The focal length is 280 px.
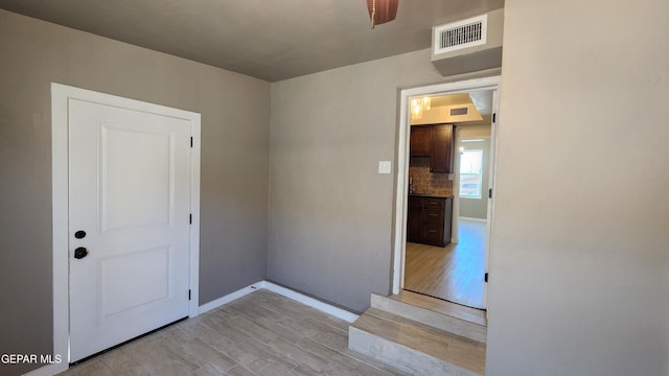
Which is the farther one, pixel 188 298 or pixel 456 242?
pixel 456 242

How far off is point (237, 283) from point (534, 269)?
2.95 metres

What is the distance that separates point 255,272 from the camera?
138 inches

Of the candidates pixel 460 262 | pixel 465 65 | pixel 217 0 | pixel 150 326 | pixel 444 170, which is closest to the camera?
pixel 217 0

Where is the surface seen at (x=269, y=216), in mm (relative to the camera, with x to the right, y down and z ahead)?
(-842, 370, 3609)

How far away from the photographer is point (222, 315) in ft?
9.62

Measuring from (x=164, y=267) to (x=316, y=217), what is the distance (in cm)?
156

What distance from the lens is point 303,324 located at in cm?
280

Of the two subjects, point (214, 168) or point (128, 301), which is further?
point (214, 168)

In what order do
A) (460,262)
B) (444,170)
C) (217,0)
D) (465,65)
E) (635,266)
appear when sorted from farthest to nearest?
(444,170) → (460,262) → (465,65) → (217,0) → (635,266)

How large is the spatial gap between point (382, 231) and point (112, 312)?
2.43m

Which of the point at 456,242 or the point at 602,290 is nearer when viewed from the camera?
the point at 602,290

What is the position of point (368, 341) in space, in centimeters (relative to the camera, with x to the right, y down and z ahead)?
(28, 127, 232)

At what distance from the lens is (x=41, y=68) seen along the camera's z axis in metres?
1.95

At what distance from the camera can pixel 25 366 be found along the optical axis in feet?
6.40

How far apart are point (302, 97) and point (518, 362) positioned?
116 inches

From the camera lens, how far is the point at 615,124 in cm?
129

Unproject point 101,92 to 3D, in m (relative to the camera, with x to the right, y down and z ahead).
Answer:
(-1.84, -0.76, 2.22)

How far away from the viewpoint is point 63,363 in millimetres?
2088

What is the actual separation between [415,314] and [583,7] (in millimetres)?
2327

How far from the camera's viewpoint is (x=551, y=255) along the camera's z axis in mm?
1426

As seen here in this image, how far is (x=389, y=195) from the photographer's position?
266cm

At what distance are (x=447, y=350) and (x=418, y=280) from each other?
1212mm
